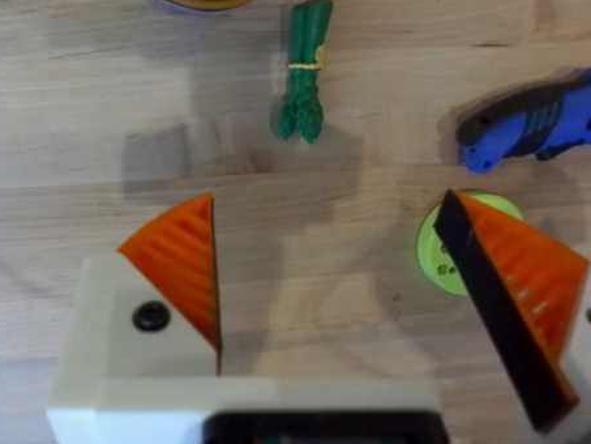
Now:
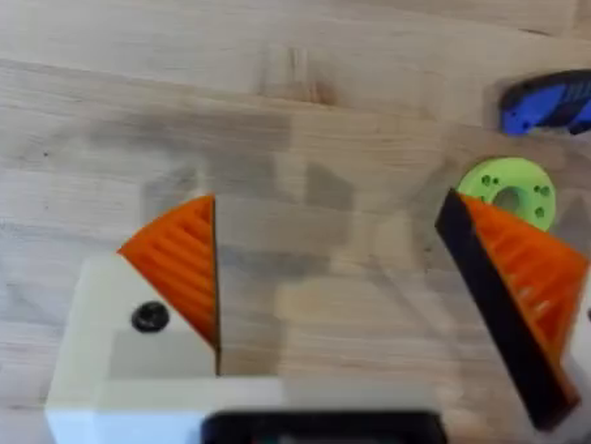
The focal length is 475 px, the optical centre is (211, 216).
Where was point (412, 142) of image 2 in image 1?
[365, 194]
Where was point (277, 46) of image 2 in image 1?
[196, 117]
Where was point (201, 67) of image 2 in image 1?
[114, 157]
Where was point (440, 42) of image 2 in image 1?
[383, 76]
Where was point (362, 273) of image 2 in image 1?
[327, 337]
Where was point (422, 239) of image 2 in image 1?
[386, 290]
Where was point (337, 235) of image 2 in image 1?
[296, 306]
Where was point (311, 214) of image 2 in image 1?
[265, 290]
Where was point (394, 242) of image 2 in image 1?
[357, 300]
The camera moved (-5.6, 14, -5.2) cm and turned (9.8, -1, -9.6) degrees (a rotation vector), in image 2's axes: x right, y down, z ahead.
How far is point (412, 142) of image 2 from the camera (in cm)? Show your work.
Same point in image 1: (365, 194)
Lens distortion: small
Without the rotation = (365, 194) rotated by (-9.8, 1, 9.6) degrees = (371, 303)
Shift in y = 303 − 142 = 161 px
Pixels from centre = 303 − 216 = 87 px
Depth = (focal length × move down − pixels from centre × move ahead) ÷ shift = (475 × 14 − 87 × (-5.2)) ÷ 161 = (6650 − (-452.4)) ÷ 161 = 7102.4 ÷ 161 = 44.1 cm
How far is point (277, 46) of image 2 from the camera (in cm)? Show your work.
Same point in image 1: (196, 117)
Lens distortion: small
Without the rotation = (196, 117) rotated by (-9.8, 1, 9.6) degrees = (214, 199)
Shift in y = 199 − 46 = 153 px
Pixels from centre = 199 − 216 = -17 px
Depth = (focal length × move down − pixels from centre × move ahead) ÷ shift = (475 × 14 − (-17) × (-5.2)) ÷ 153 = (6650 − 88.4) ÷ 153 = 6561.6 ÷ 153 = 42.9 cm
